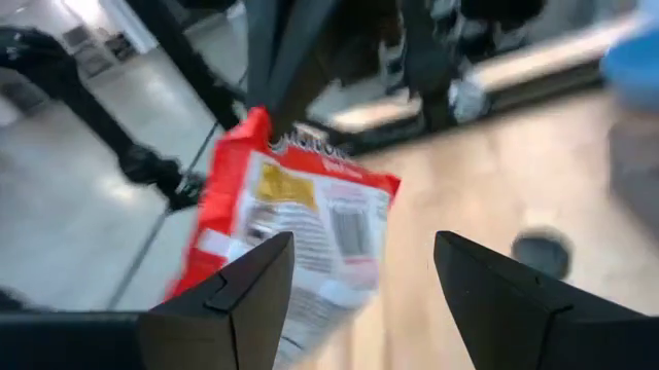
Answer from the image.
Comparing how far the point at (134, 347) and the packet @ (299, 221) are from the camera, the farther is the packet @ (299, 221).
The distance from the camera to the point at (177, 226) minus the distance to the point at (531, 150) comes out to 177.0cm.
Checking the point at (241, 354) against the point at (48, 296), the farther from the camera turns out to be the point at (48, 296).
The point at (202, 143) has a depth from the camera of 292.4cm.
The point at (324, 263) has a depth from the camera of 13.4cm.
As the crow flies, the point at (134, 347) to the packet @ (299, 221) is 9.1cm.
